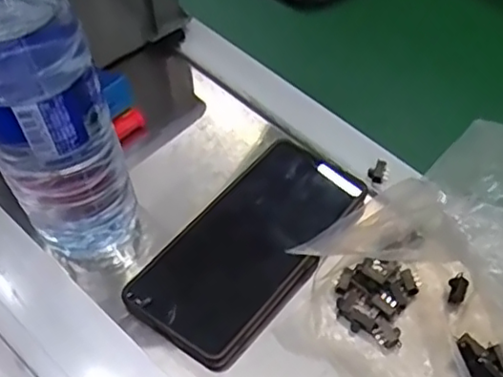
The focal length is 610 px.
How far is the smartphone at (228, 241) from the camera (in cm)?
39.5
